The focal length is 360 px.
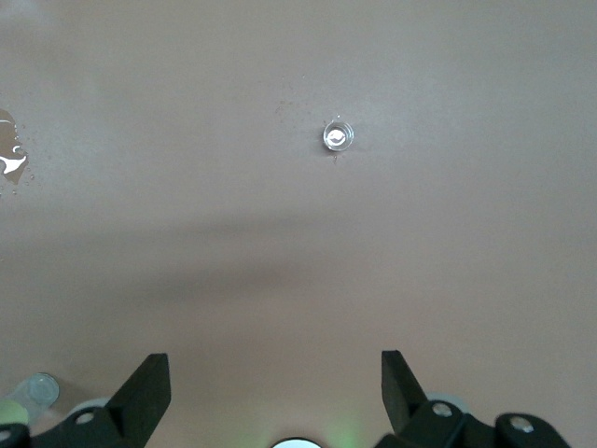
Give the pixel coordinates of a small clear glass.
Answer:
(339,136)

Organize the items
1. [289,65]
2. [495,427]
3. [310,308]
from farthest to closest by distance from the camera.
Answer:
[310,308] > [289,65] > [495,427]

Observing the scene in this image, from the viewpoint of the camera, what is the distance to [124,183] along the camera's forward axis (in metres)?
0.658

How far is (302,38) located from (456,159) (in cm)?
33.9

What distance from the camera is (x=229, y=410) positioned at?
733 millimetres

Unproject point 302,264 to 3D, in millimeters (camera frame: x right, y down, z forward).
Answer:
(4, 73, 678)

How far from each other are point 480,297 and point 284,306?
37.4cm

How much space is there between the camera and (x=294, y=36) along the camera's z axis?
60.9 cm

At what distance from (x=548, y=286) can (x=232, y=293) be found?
59.7 cm

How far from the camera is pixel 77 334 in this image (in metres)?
0.712

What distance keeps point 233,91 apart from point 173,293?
15.46 inches

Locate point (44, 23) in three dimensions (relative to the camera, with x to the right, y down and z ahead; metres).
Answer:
(-0.438, -0.345, 0.613)

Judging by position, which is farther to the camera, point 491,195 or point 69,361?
point 69,361

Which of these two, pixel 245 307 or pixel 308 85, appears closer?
pixel 308 85

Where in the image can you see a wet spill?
(10, 154)

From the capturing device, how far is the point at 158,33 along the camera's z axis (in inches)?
24.08

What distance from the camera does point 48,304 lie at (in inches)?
27.67

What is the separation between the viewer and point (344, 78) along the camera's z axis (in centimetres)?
61.9

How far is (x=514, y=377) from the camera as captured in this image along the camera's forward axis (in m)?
0.704
